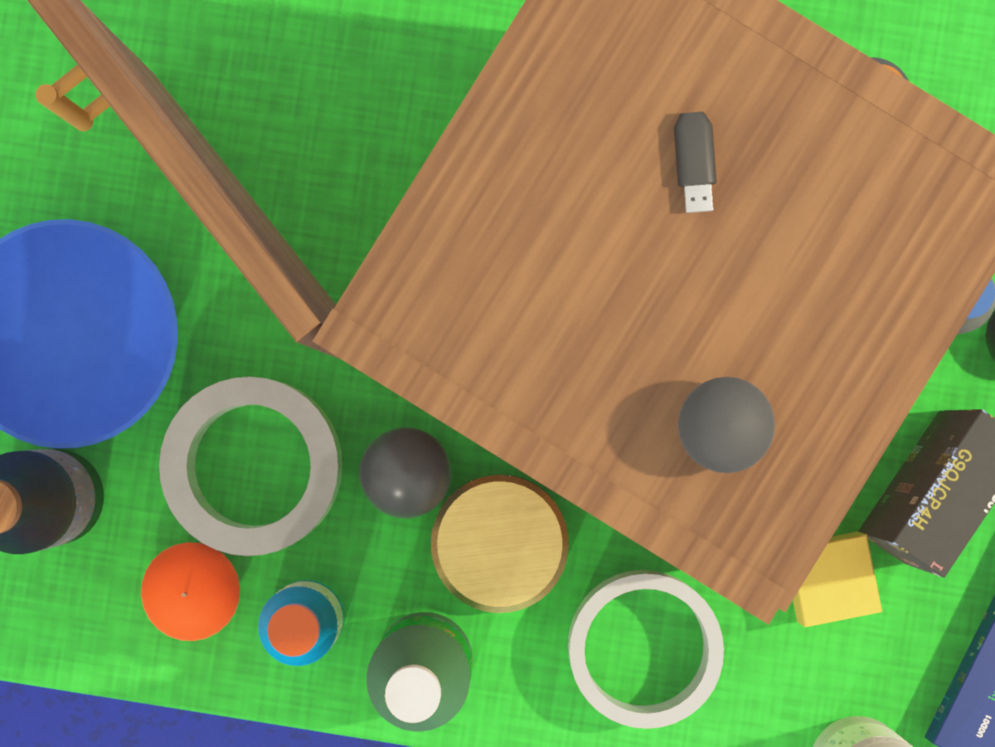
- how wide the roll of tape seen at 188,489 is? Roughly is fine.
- 0.1 m or so.
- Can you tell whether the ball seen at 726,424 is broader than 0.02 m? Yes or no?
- yes
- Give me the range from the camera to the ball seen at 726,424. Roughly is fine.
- Around 1.2 m.
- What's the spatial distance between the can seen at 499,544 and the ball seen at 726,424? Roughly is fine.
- 0.5 m or so.
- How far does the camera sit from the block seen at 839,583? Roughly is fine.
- It's 1.7 m away.
